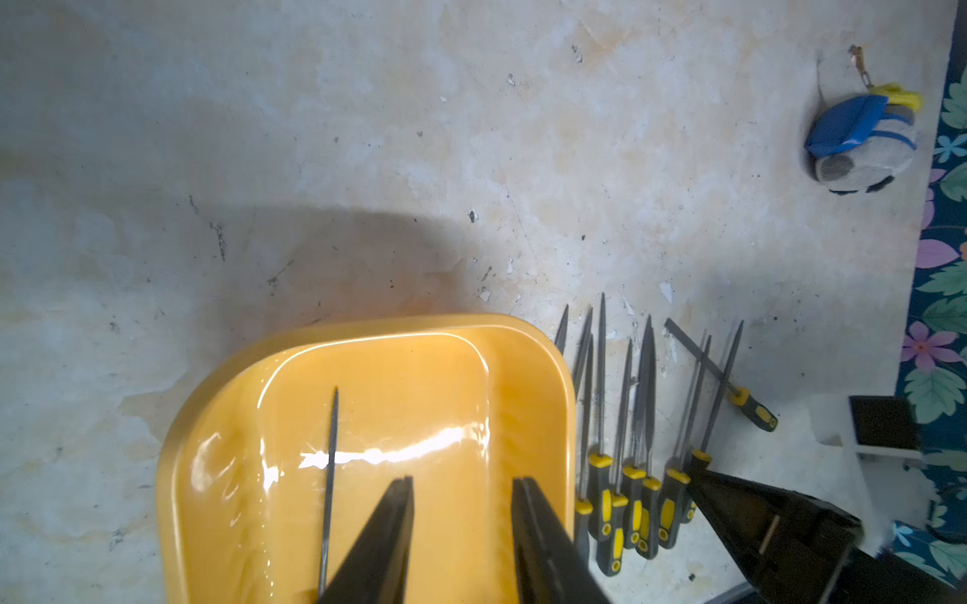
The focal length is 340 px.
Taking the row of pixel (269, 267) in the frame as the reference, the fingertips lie below it.
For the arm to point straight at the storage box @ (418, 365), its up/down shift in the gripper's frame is 3.5 centimeters down.
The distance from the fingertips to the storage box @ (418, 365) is 11.3 centimeters.
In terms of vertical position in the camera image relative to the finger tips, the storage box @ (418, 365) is further up.
